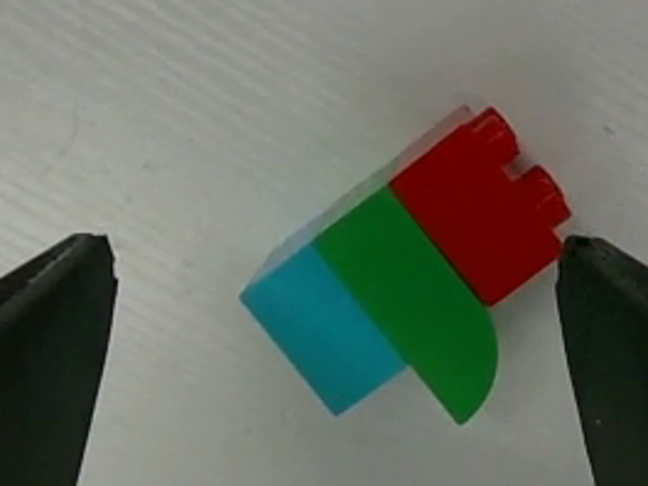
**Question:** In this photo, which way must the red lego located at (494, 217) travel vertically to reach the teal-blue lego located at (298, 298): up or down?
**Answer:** down

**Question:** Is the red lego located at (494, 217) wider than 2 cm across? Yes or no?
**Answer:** yes

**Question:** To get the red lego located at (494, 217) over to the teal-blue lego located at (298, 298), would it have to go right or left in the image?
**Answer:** left

